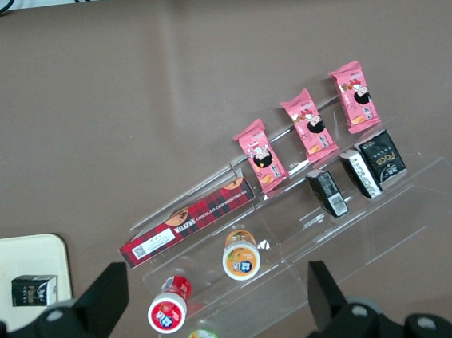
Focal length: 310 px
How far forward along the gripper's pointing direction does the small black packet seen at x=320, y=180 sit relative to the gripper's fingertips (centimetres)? About 31.0 centimetres along the axis.
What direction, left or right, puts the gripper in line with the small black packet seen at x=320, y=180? I'd say right.
